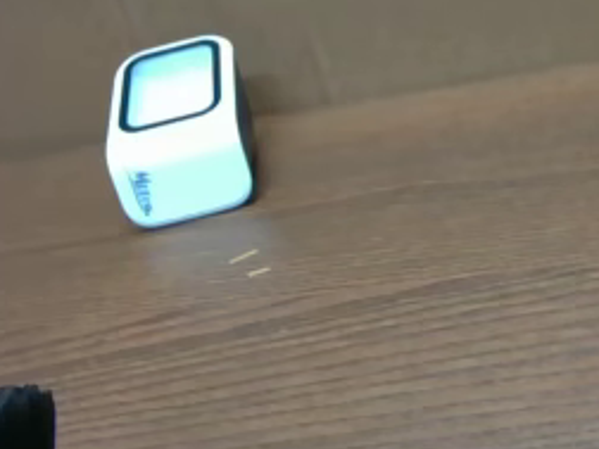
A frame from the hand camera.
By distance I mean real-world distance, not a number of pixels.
- est. distance the spot at pixel (67,288) to the spot at pixel (17,53): 0.28m
- sensor-to-spot at pixel (528,62) distance: 0.58m
- Euclidean the spot at pixel (110,8)–the spot at pixel (555,378): 0.48m
- depth of the spot at pixel (198,155): 0.51m
- depth order the spot at pixel (17,53) vs the spot at pixel (555,378) - farther: the spot at pixel (17,53)
- the spot at pixel (110,8) distance to camera: 0.65m
- 3D dist the spot at pixel (528,62) to the spot at pixel (165,108): 0.28m
- sensor-to-spot at pixel (67,288) distance: 0.51m
